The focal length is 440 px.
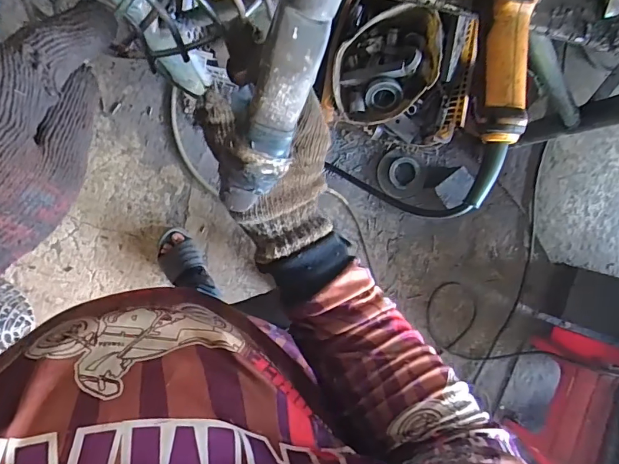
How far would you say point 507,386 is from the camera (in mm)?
1281

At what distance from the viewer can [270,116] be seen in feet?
0.681

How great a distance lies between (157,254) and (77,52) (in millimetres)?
1052

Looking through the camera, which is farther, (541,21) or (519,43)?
(541,21)

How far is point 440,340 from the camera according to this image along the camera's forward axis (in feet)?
4.116

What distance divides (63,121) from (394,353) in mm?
252

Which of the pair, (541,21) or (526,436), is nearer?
(541,21)

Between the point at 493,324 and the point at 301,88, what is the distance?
1.246m

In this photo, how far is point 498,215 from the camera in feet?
4.048

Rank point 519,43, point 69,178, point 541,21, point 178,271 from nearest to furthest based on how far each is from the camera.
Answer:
point 69,178
point 519,43
point 541,21
point 178,271

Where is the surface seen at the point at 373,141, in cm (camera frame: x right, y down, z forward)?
(17.1, -24.3, 118.3)

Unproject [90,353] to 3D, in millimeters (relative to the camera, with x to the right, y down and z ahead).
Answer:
(-127, 70, 255)

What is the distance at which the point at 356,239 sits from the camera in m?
1.234

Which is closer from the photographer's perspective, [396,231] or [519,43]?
[519,43]

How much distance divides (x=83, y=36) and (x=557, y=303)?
130.4cm

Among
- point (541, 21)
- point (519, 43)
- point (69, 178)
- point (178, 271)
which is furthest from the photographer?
point (178, 271)

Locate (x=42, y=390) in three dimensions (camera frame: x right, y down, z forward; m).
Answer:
(-0.142, 0.084, 0.233)

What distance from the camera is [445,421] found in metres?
0.299

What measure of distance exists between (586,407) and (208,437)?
1180 millimetres

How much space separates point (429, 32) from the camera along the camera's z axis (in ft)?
3.241

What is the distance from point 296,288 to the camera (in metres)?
0.340

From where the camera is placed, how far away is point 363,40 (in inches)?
40.33

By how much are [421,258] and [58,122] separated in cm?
112.6
